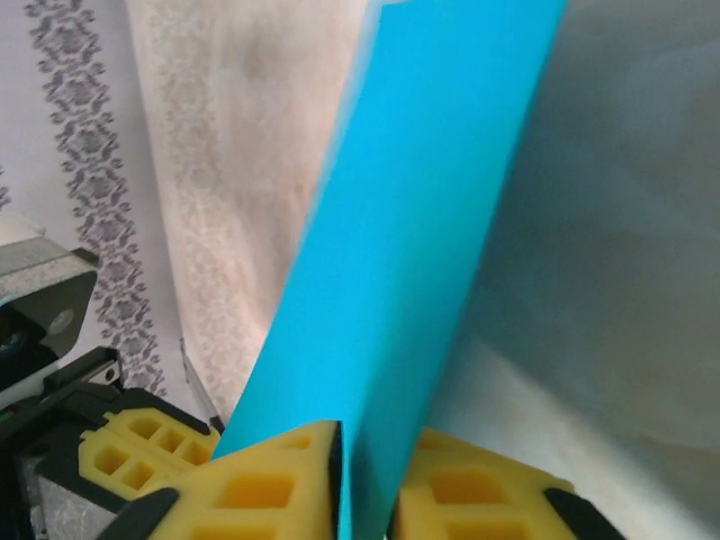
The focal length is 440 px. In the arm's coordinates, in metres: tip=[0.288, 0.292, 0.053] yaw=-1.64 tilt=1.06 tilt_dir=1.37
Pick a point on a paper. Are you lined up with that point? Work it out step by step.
Paper: at (416, 225)
Spot straight below the gripper: (501, 386)
Offset right in the picture ≈ -0.005 m
Offset up in the picture ≈ 0.044 m
Picture right, in the arm's axes = (cos(yaw), sin(yaw)) = (cos(-1.64), sin(-1.64)) = (-0.069, -0.998)
Picture up, in the arm's axes = (-sin(yaw), cos(yaw)) = (0.998, -0.069)
Move = offset right × picture right + offset up × picture up = -0.005 × (-0.069, -0.998) + 0.044 × (0.998, -0.069) = (0.044, 0.002) m
New position = tip + move = (0.288, 0.292) + (0.044, 0.002) = (0.332, 0.294) m
Length of the move = √(0.044² + 0.002²) = 0.044 m
Lined up (within 0.02 m)? 0.044 ≥ 0.02, so no
